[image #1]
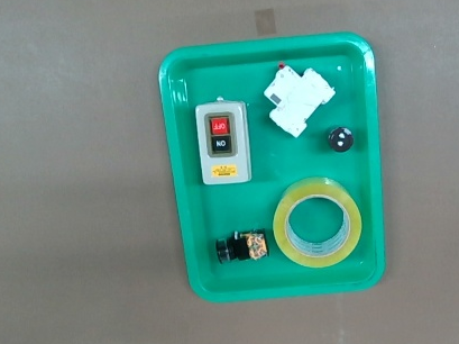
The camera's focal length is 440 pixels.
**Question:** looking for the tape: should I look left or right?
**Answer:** right

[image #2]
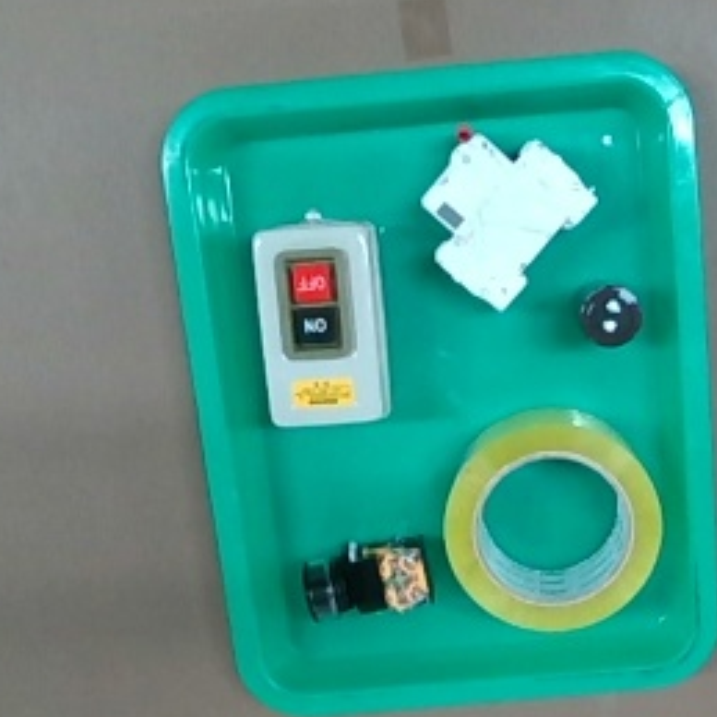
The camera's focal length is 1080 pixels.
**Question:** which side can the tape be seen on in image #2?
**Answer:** right

